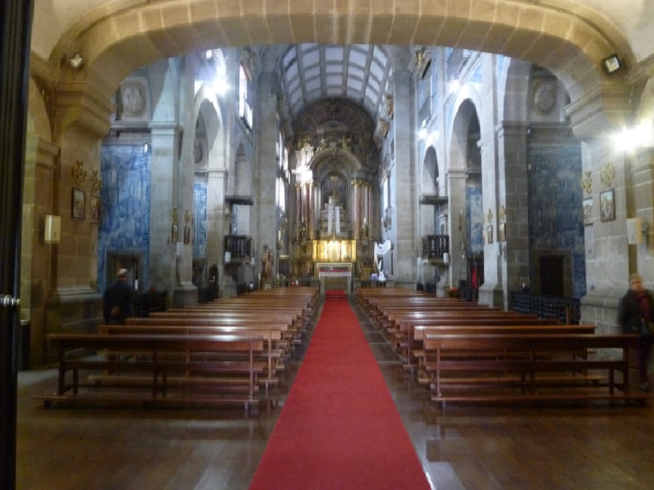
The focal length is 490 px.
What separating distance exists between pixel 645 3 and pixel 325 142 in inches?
1129

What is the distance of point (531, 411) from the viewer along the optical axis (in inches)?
176

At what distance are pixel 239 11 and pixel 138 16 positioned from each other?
1420mm

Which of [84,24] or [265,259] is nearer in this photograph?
[84,24]

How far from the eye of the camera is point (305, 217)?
34.2 meters

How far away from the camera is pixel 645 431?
3.92 m

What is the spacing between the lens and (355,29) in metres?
7.14

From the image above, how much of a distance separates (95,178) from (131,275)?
4529 millimetres

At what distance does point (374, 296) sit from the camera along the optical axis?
44.8 ft

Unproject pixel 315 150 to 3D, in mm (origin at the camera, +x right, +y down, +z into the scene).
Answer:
(-782, -6697, 34562)

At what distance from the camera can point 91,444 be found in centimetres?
360

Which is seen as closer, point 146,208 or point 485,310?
point 485,310

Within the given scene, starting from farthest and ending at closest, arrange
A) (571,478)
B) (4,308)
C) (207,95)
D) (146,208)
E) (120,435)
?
(207,95) → (146,208) → (120,435) → (571,478) → (4,308)

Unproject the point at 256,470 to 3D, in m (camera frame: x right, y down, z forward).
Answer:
(-0.45, 1.43, 3.11)

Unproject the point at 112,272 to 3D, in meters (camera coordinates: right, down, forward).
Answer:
(-5.09, 0.66, 11.63)

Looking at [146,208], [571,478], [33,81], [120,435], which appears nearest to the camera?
[571,478]

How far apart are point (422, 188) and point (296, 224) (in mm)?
14235

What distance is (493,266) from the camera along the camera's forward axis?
11713 mm

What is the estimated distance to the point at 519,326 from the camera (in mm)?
6181

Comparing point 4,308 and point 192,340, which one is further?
point 192,340

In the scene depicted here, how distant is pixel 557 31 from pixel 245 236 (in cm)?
1193

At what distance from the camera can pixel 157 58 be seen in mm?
7526

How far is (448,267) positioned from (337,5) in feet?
38.4
